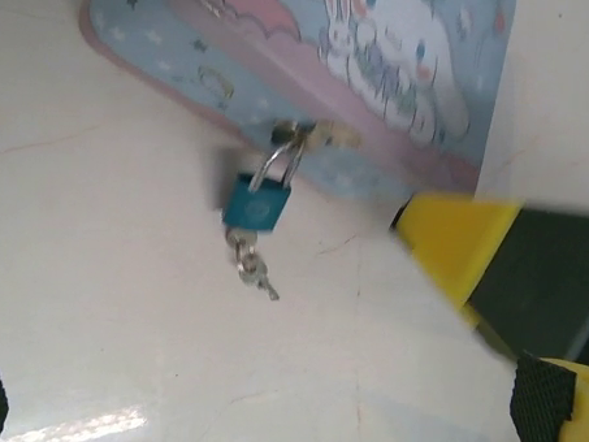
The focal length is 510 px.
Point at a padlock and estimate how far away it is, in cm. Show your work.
Location: (259, 200)
Edge pixels: (243, 173), (290, 191)
Apparent size = √((290 - 243)² + (191 - 173)²) = 50 px
Actual size ≈ 2.3 cm
Distance from the camera = focal length × actual size / apparent size = 510 × 2.3 / 50 = 23.5 cm
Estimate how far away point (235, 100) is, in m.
0.195
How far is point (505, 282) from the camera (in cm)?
15.0
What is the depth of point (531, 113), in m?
0.462
